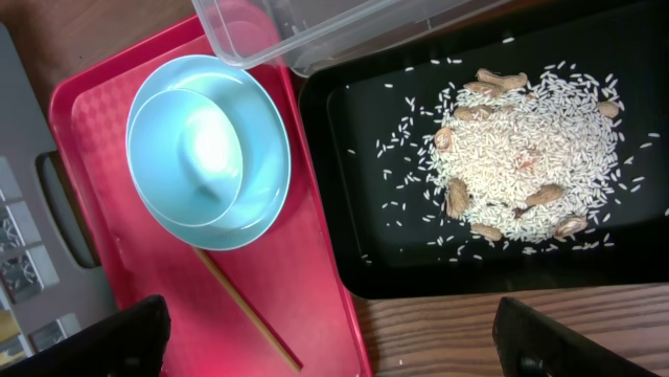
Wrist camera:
Prompt: How far is it, along the gripper's heading, from the fingertips to the light blue bowl at <199, 73>? Use centimeters. Tell me briefly.
Response: 25.6 cm in the pointing direction.

Prompt: How far is it, along the gripper's heading, from the fingertips to the red tray at <279, 270>? Use centimeters. Tell me briefly.
Response: 20.7 cm in the pointing direction.

Prompt: Should the arm shift up or down, in the image from its camera, to be aimed at the light blue bowl at <199, 73>? Tell me briefly.
Response: Up, in the camera frame.

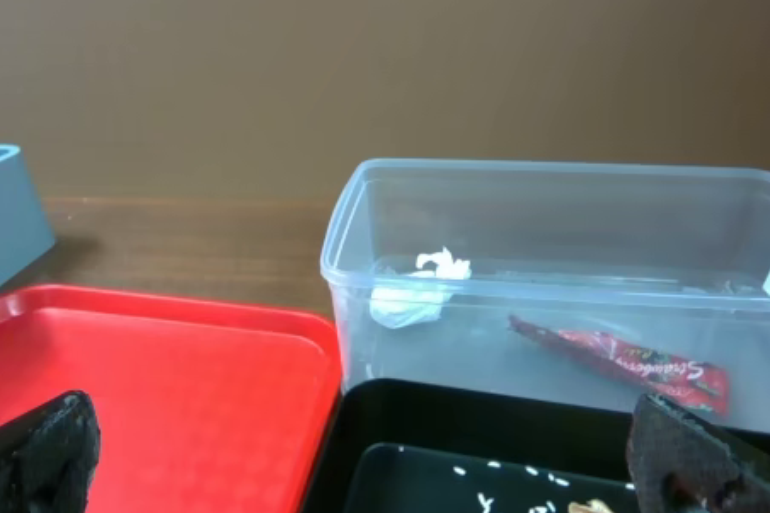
Prompt: How far is it, along the gripper's heading, from the fingertips to the red tray at <206, 374>? Use centimeters. Tell me briefly.
Response: 22.4 cm in the pointing direction.

Prompt: How far is it, along the gripper's heading, from the fingertips to the red wrapper at <692, 380>? Use centimeters. Tell me briefly.
Response: 16.7 cm in the pointing direction.

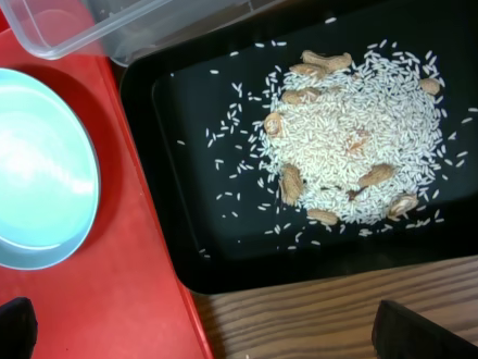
Prompt: How far is it, along the gripper's heading, from the fingertips to the red tray at <122, 334>? Use centimeters. Tell me briefly.
Response: 18.8 cm in the pointing direction.

Prompt: How far is it, along the gripper's heading, from the fingertips to the light blue bowl at <10, 165>? Use centimeters. Tell me briefly.
Response: 23.8 cm in the pointing direction.

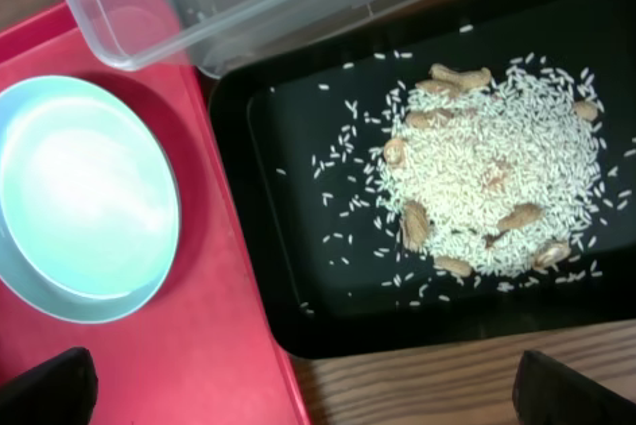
Prompt: How far is it, along the gripper's heading, from the fingertips to the red tray at <198, 393>? Use centimeters. Tell me briefly.
Response: 18.7 cm in the pointing direction.

Prompt: How far is it, along the gripper's heading, from the fingertips to the light blue bowl at <70, 185>? Use centimeters. Tell me briefly.
Response: 24.0 cm in the pointing direction.

